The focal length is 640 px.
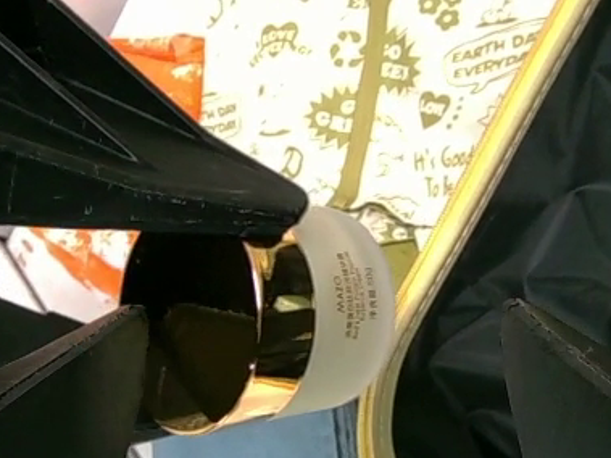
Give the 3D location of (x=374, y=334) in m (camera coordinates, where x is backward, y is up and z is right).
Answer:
(-0.156, -0.026, 0.017)

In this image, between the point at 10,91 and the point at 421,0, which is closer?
the point at 10,91

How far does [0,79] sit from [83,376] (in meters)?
0.06

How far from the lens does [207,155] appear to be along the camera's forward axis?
0.14 m

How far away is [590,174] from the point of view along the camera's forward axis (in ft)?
1.06

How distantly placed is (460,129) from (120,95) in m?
0.27

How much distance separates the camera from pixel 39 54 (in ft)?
0.49

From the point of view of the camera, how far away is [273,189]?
142 millimetres

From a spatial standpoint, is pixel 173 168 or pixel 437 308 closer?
pixel 173 168

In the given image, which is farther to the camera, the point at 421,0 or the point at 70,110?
the point at 421,0

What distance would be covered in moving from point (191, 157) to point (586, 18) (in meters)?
0.23

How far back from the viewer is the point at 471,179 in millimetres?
288

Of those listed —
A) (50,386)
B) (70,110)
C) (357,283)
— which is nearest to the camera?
(50,386)

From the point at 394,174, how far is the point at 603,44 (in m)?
0.16

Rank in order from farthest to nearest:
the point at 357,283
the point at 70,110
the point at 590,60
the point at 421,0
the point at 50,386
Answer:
the point at 421,0, the point at 590,60, the point at 357,283, the point at 70,110, the point at 50,386

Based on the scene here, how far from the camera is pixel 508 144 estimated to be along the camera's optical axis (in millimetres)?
286

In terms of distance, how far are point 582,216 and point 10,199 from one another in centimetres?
28.7

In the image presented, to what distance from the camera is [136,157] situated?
0.422ft

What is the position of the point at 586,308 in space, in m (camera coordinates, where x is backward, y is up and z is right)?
(-0.312, -0.040, 0.141)

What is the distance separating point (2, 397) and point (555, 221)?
0.964 ft

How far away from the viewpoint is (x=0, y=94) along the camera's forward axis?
0.13 meters

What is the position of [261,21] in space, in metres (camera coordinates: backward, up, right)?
(-0.507, 0.164, -0.034)

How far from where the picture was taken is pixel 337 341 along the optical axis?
0.483 ft
